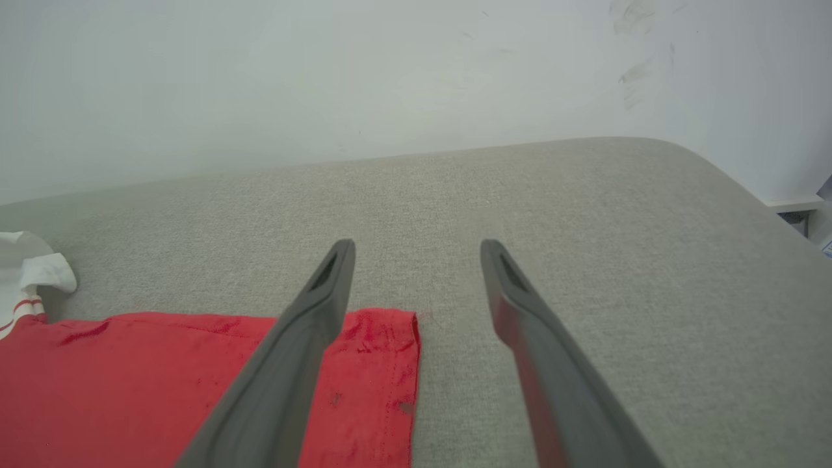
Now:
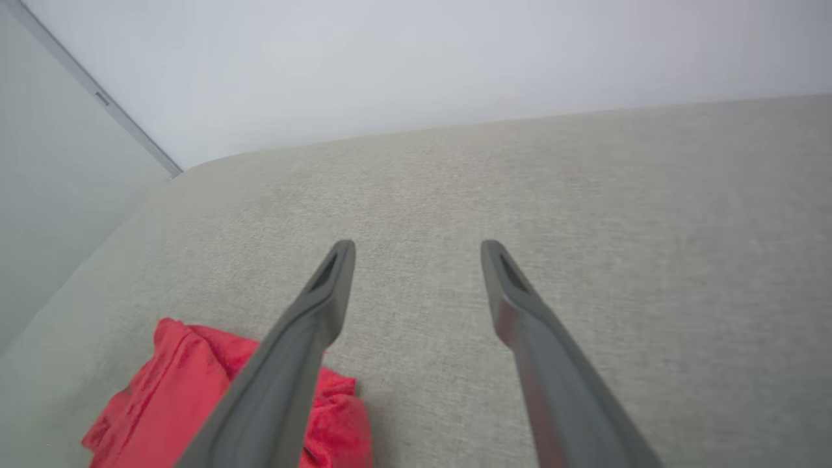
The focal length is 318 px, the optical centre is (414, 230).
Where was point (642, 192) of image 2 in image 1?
[431, 223]
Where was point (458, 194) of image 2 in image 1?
[264, 235]
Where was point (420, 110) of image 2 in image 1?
[259, 150]
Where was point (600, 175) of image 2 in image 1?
[400, 209]
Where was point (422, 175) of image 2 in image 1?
[231, 217]
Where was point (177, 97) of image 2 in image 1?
out of view
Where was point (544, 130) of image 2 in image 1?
[361, 170]
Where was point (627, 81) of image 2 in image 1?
[445, 129]
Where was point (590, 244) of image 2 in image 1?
[380, 275]
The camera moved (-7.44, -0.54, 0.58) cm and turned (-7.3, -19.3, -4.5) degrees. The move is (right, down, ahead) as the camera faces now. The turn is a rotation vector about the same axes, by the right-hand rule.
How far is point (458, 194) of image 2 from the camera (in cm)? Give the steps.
Match in image 1: (264, 235)
Lens distortion: small
Without the rotation = (264, 235) rotated by (7.3, 19.3, 4.5) degrees = (382, 189)
Parallax in x = 382 - 458 = -76 px
Pixels from centre = 382 - 414 = -32 px
Depth = (focal length * move right - pixels from centre * move ahead) / parallax = (318 * (-7.44) - (-32) * 0.58) / (-76) = (-2365.92 - (-18.56)) / (-76) = -2347.36 / (-76) = 30.9 cm
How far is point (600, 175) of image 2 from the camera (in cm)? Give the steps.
Match in image 1: (400, 209)
Lens distortion: small
Without the rotation = (400, 209) rotated by (7.3, 19.3, 4.5) degrees = (514, 169)
Parallax in x = 514 - 600 = -86 px
Pixels from centre = 514 - 414 = 100 px
Depth = (focal length * move right - pixels from centre * move ahead) / parallax = (318 * (-7.44) - 100 * 0.58) / (-86) = (-2365.92 - 58) / (-86) = -2423.92 / (-86) = 28.2 cm
